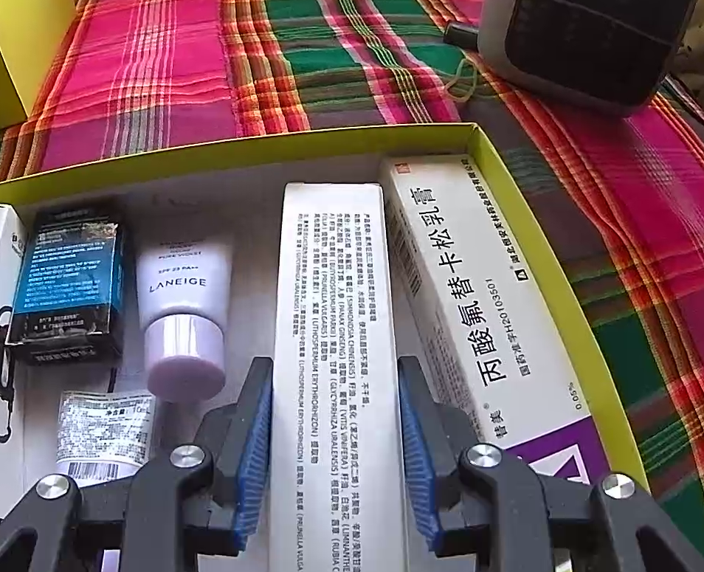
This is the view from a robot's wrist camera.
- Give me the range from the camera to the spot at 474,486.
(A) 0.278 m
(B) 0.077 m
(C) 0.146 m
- (B)
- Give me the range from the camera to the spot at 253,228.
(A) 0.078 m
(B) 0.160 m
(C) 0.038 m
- (B)
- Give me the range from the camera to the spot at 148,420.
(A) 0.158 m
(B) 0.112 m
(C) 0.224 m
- (B)
